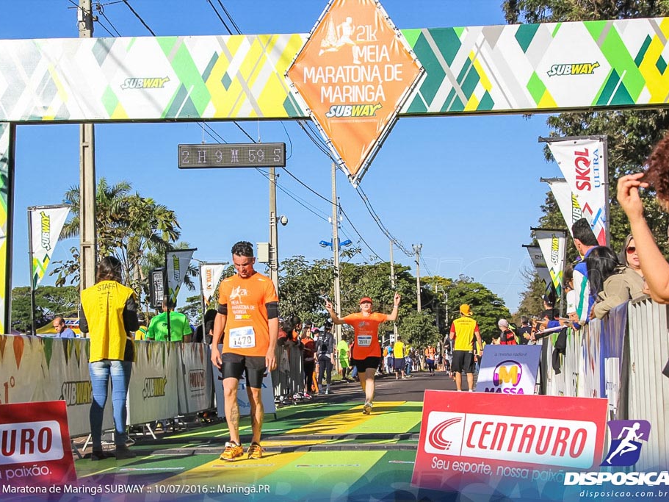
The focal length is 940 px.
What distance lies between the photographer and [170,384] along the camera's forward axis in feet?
44.8

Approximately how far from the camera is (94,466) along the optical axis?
8.74 m

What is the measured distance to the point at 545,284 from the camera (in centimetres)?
2625

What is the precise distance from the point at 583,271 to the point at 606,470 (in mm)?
5165

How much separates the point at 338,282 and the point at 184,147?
96.0ft

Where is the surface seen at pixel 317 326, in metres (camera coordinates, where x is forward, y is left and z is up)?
(36.84, 0.66, -2.97)

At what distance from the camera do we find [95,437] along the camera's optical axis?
30.5 ft

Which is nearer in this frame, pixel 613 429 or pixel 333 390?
pixel 613 429

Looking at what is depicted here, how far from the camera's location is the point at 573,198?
14.2 m

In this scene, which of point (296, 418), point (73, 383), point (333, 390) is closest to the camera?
point (73, 383)

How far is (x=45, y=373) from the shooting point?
32.1ft

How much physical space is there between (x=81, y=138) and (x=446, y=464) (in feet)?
44.5

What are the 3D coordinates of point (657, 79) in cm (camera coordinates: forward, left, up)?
(1117, -384, 204)

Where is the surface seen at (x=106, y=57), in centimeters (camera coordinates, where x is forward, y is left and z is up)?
(1156, 282, 238)

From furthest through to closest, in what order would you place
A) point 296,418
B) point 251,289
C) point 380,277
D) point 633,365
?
1. point 380,277
2. point 296,418
3. point 251,289
4. point 633,365

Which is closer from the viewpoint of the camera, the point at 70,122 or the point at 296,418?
the point at 70,122

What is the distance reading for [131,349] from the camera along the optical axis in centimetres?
965

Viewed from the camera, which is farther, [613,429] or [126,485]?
[126,485]

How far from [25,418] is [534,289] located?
6544cm

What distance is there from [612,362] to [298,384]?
587 inches

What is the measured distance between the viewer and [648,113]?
84.9ft

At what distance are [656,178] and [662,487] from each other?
1.46 m

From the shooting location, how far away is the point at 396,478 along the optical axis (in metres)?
6.86
